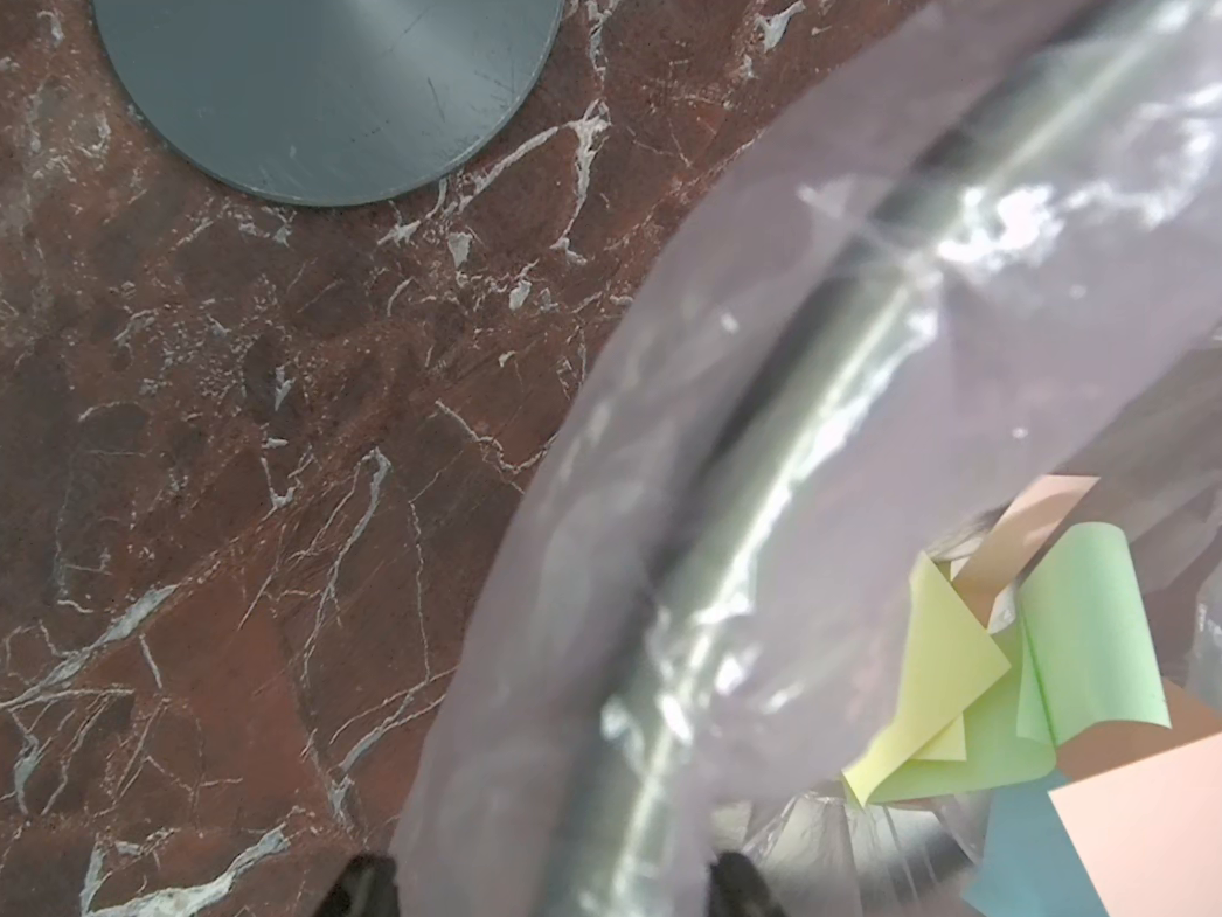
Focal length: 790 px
1. how long is the green note near (1080,602) actually, not in the image
Measure in mm. A rough figure will do.
50 mm
2. Could you tell me the width of the green note near (1080,602) (mm)? A rough figure will do.
33 mm
